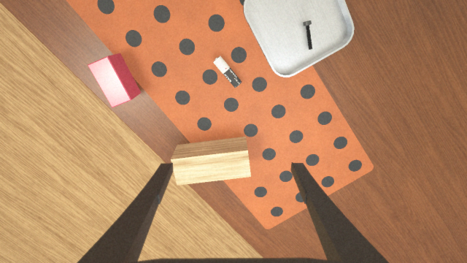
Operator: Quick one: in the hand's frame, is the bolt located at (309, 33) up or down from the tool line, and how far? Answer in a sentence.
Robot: In the end effector's frame, the bolt located at (309, 33)'s up/down displacement from the approach line is 2.5 inches up.
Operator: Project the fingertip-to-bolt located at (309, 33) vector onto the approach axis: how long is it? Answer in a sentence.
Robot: The bolt located at (309, 33) lies ahead of the gripper tips, along the gripper axis, by 10.5 inches.
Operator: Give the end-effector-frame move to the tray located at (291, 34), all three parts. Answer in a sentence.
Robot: Getting the fingertips onto the tray located at (291, 34) requires moving 3.4 inches to the right, 2.4 inches up and 10.8 inches forward.
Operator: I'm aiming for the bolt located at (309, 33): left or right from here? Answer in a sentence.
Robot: In this image, the bolt located at (309, 33) sits on the gripper's right.
